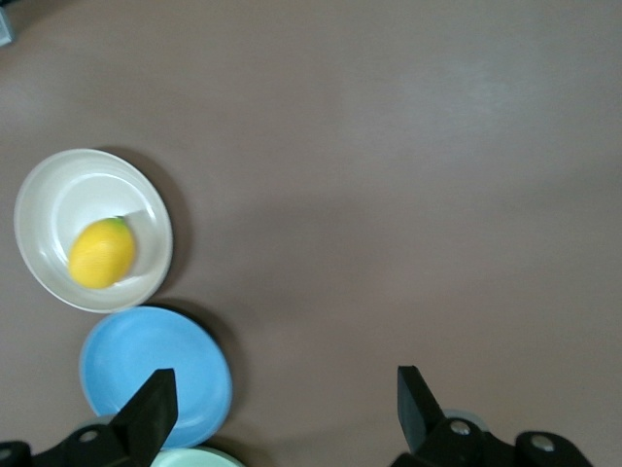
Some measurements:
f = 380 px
The lemon at (x=102, y=253) lies roughly 33.9 cm from the fingertips.
In the tool frame, the up-or-down offset from the tool line to the plate at (x=53, y=190) is 8.0 cm up.
Judging by eye, the plate at (x=53, y=190) is 44.6 cm from the camera.
With the gripper as reference, the plate at (x=53, y=190) sits to the left.
